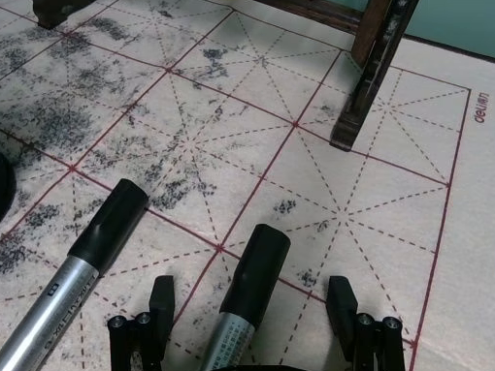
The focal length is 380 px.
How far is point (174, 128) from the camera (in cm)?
24.4
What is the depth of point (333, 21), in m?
0.235
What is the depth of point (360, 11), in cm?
23.0
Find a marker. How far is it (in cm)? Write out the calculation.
Pixel: (96, 247)
Edge pixels: (45, 288), (77, 310)
Apparent size = sqrt((77 - 45)**2 + (310 - 288)**2) = 39 px
Physical size ~ 1.7 cm
Depth = focal length * physical size / apparent size = 380 * 1.7 / 39 = 16.6 cm
